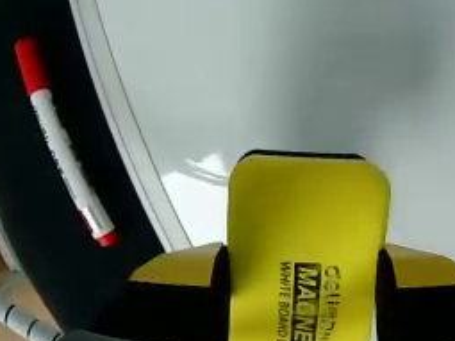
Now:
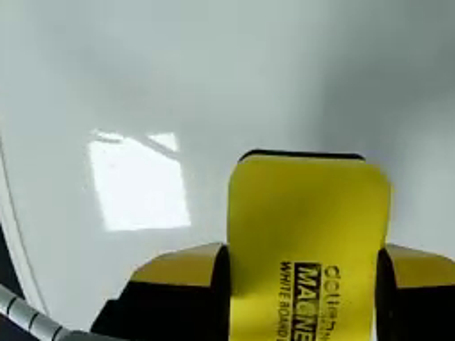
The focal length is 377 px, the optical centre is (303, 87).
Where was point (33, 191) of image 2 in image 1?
[193, 168]
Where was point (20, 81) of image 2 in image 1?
[152, 43]
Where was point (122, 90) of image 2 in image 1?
[288, 13]
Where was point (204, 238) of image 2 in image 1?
[408, 143]
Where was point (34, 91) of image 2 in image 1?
[175, 48]
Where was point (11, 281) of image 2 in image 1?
hidden
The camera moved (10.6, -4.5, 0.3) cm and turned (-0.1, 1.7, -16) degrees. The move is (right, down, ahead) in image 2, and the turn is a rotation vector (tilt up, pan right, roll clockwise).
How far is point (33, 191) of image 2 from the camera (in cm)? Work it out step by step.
Match in image 1: (193, 168)
Lens distortion: too large to triangulate
Depth by eye ≈ 20.3 cm
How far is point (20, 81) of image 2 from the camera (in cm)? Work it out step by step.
Match in image 1: (152, 43)
Lens distortion: too large to triangulate
Depth by eye ≈ 20.0 cm
